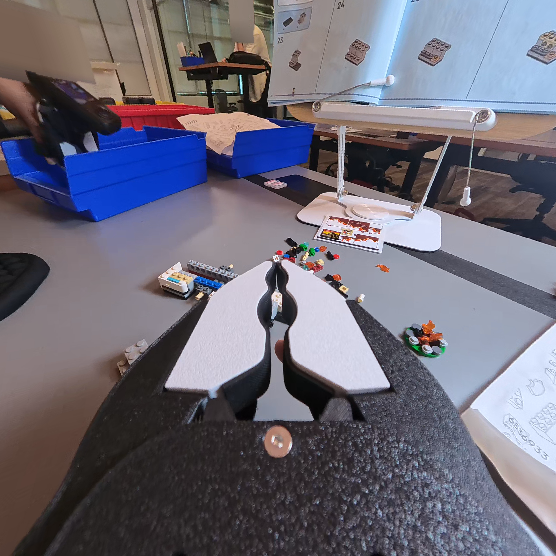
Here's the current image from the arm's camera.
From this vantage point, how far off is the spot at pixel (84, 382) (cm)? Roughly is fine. 18
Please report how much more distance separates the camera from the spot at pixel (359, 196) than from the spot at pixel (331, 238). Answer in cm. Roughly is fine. 15
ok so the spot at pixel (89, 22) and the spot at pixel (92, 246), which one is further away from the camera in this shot spot at pixel (89, 22)
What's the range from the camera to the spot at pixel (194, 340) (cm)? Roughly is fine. 8
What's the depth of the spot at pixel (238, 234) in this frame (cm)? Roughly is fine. 36
